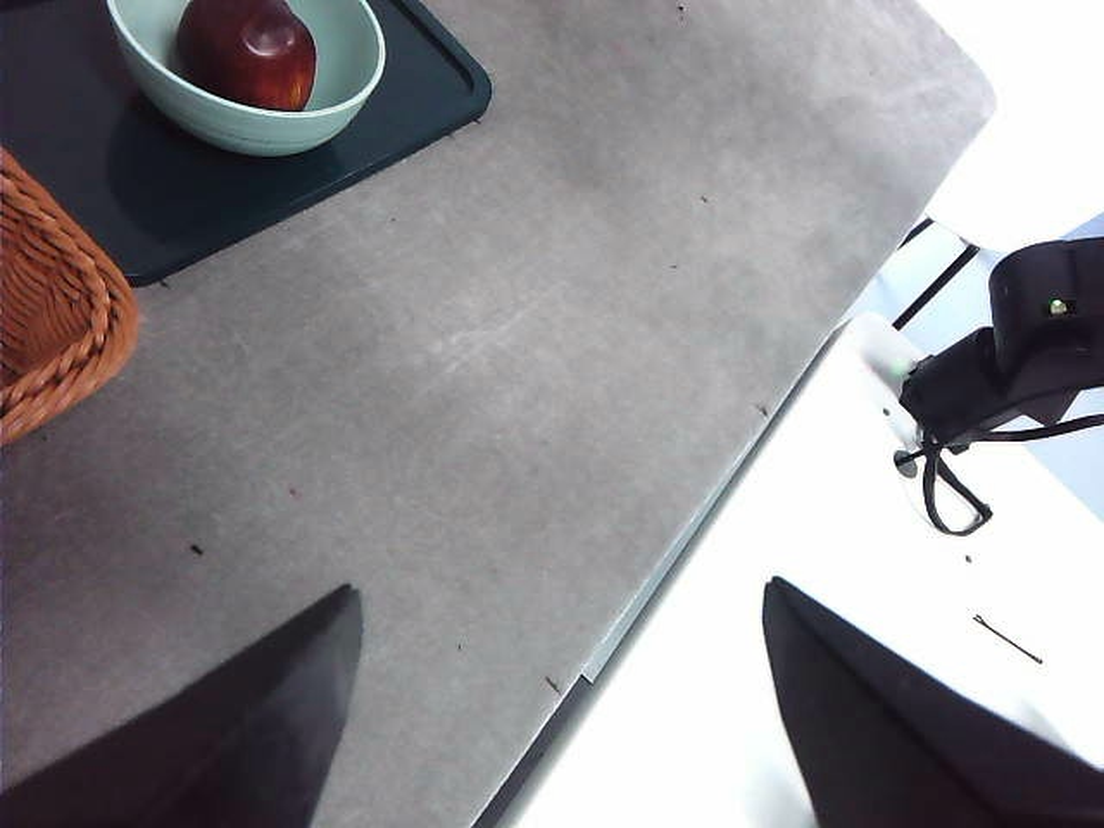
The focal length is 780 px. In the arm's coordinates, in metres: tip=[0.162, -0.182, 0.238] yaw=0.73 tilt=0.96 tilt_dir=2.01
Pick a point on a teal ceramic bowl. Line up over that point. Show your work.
Teal ceramic bowl: pixel (342, 26)
Spot straight below the gripper: (352, 777)
Offset right in the picture ~ -0.060 m
Offset up in the picture ~ 0.341 m
Picture right, in the arm's axes = (cos(yaw), sin(yaw)) = (cos(0.73), sin(0.73)) = (0.745, 0.667)
Picture up, in the arm's axes = (-sin(yaw), cos(yaw)) = (-0.667, 0.745)
Move = offset right * picture right + offset up * picture up = -0.060 * (0.745, 0.667) + 0.341 * (-0.667, 0.745) = (-0.272, 0.214) m
Target = tip + move = (0.162, -0.182) + (-0.272, 0.214) = (-0.110, 0.032) m
Length of the move = sqrt((-0.272)**2 + 0.214**2) = 0.346 m
Lined up before moving (within 0.02 m)? 0.346 >= 0.02, so no
